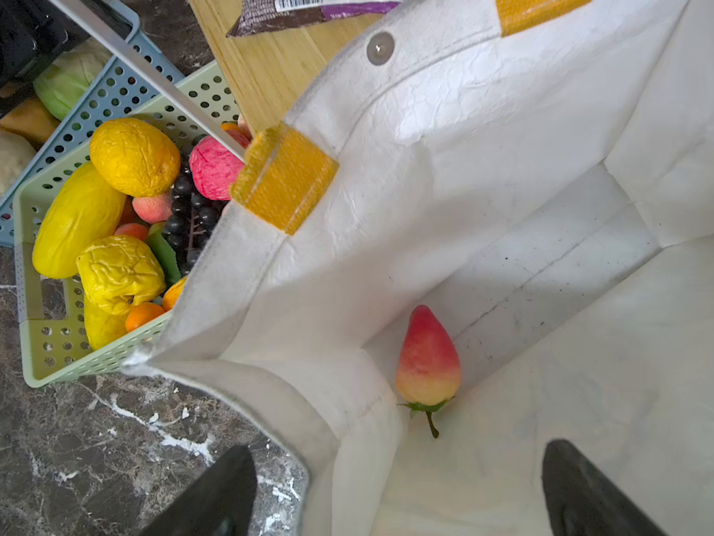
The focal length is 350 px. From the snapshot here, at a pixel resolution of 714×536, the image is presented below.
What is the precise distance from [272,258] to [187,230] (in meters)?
0.28

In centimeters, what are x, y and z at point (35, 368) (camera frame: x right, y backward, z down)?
(-28.8, -35.9, 8.5)

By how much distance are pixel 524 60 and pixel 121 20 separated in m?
0.48

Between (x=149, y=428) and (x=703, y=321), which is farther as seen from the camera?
(x=149, y=428)

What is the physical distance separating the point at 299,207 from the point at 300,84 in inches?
3.74

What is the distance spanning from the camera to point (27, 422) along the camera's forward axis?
18.19 inches

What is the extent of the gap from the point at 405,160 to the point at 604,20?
112mm

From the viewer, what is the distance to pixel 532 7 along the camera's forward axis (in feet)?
0.46

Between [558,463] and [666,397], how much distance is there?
0.474 ft

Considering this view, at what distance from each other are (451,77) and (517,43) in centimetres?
3.2

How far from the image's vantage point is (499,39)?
15.1 centimetres

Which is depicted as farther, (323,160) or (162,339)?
(323,160)

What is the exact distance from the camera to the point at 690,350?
17.5 centimetres

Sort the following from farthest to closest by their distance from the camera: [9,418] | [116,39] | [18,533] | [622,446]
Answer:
[9,418], [18,533], [622,446], [116,39]

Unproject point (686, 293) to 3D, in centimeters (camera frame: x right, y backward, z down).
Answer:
(21.8, -20.6, 1.6)

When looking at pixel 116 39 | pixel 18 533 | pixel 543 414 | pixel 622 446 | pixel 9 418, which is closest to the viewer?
pixel 116 39

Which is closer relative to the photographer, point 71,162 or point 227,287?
point 227,287

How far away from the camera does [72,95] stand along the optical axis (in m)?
0.41

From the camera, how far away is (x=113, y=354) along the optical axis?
35.5cm

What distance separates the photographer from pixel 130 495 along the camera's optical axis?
394 mm

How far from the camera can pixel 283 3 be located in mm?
208

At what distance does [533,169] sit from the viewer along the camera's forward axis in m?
0.26

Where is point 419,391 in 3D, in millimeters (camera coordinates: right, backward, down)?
(48, -257, 85)
